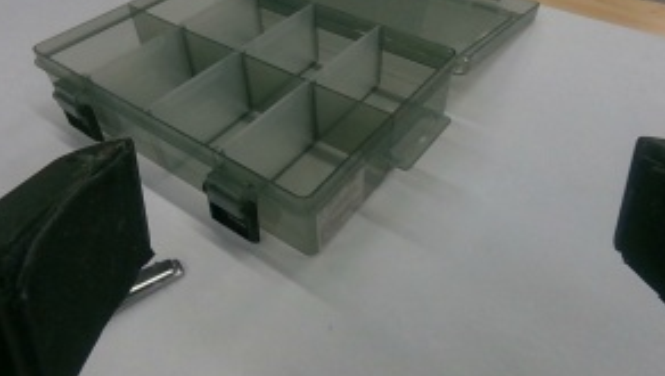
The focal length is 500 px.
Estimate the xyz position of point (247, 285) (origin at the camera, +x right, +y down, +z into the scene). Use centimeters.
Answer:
(-3.6, 4.2, 21.4)

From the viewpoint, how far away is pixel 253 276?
0.218 metres

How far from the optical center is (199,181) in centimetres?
23.9

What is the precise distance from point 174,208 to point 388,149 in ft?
0.356

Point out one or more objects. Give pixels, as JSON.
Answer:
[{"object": "box", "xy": [251, 110]}, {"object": "pin", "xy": [151, 279]}]

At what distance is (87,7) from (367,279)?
0.328 meters

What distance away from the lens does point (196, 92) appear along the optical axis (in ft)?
0.827

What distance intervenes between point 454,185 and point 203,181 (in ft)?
0.399

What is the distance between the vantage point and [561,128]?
0.275 metres

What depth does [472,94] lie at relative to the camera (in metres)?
0.300

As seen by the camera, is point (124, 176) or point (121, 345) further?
point (121, 345)

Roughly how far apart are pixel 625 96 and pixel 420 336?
0.676 ft

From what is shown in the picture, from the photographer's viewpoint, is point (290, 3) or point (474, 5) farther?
point (474, 5)

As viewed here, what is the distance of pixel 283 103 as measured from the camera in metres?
0.234

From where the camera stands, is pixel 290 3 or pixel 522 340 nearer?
pixel 522 340

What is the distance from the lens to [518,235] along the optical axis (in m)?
0.226

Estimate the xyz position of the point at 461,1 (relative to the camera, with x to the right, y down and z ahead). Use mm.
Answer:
(97, -141, 364)

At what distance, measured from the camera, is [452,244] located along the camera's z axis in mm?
224
